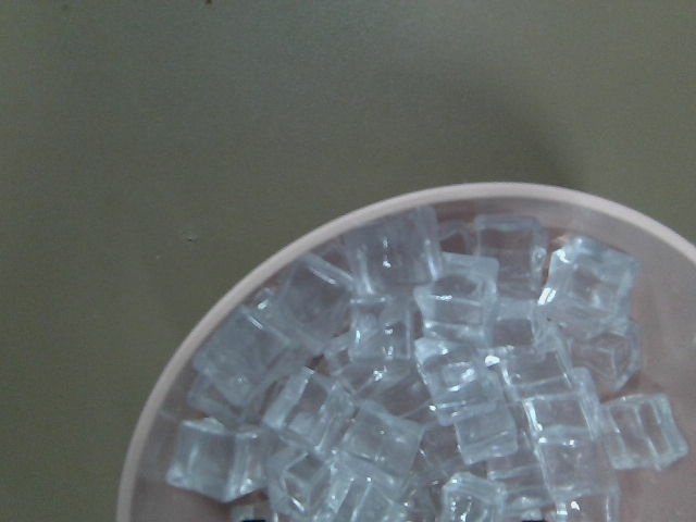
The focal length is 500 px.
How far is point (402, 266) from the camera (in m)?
0.146
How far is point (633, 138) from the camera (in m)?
0.229
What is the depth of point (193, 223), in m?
0.215
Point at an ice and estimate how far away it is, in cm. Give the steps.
Position in the image: (644, 437)
Opposite edges: (643, 394), (647, 467)
Size in pixels = √((647 − 643)² + (467 − 394)²) = 73 px
Actual size ≈ 2.8 cm
Distance = focal length × actual size ÷ size in pixels = 500 × 2.8 ÷ 73 = 19.2 cm
